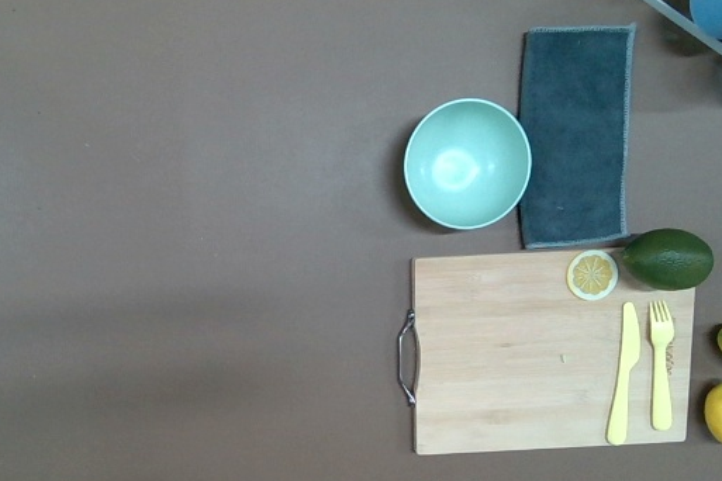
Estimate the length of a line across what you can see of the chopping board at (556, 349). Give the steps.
True size: about 32.4 cm
Opposite edges: (418, 355), (690, 344)
Apparent size = sqrt((690 - 418)^2 + (355 - 344)^2) = 272 px
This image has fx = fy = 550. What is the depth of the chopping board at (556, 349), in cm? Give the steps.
Depth = focal length * true size / apparent size = 550 * 32.4 / 272 = 65.5 cm
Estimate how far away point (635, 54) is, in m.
0.595
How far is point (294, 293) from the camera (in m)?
0.631
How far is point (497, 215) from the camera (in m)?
0.576
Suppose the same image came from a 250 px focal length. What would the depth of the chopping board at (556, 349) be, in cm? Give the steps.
Depth = focal length * true size / apparent size = 250 * 32.4 / 272 = 29.8 cm
